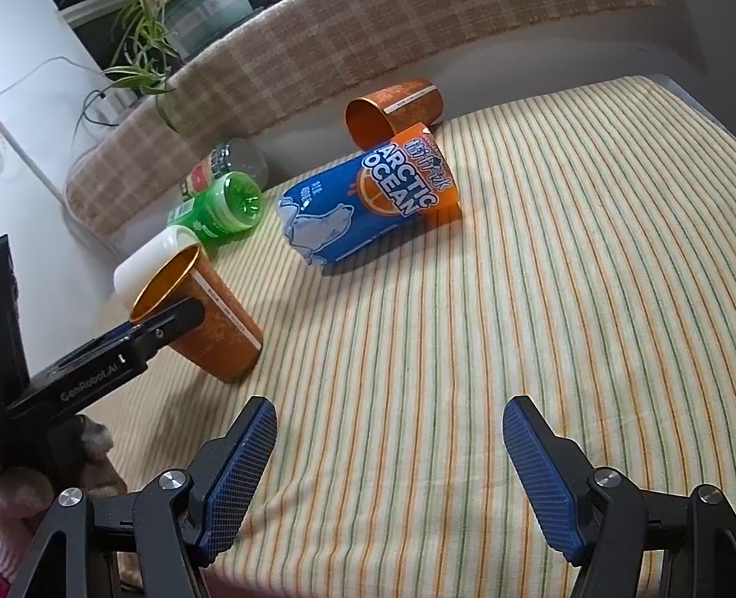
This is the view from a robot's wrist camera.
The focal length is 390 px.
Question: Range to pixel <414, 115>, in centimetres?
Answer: 33.4 cm

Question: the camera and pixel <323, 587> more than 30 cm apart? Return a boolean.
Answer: false

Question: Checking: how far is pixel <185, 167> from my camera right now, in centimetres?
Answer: 48.5 cm

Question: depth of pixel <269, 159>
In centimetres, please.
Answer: 47.5 cm

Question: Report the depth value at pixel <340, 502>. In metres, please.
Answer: 0.178 m

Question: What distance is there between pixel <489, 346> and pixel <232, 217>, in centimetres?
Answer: 29.6 cm

